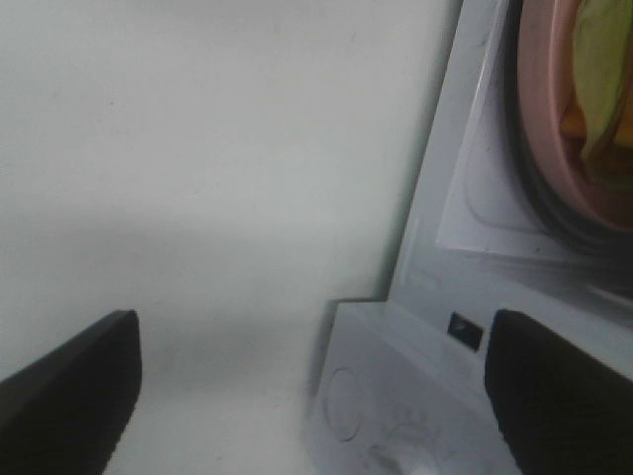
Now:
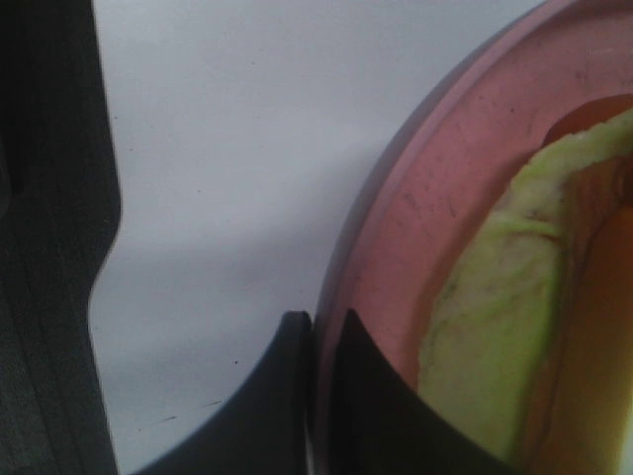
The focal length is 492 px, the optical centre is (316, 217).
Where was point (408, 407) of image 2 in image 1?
on the gripper
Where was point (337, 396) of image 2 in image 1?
on the gripper
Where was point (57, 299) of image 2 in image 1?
out of view
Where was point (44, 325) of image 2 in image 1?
out of view
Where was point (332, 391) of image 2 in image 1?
on the gripper
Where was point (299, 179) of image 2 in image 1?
out of view
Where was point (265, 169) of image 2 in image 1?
out of view
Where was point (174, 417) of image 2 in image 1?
out of view
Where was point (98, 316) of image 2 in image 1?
out of view
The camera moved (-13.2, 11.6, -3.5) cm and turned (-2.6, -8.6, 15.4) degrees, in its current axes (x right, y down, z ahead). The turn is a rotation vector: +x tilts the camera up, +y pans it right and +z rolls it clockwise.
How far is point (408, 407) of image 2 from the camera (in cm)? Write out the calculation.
In image 1: it moves with the camera, so can't triangulate
Depth ≈ 7.7 cm
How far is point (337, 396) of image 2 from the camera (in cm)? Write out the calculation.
In image 1: it moves with the camera, so can't triangulate
Depth ≈ 9.1 cm
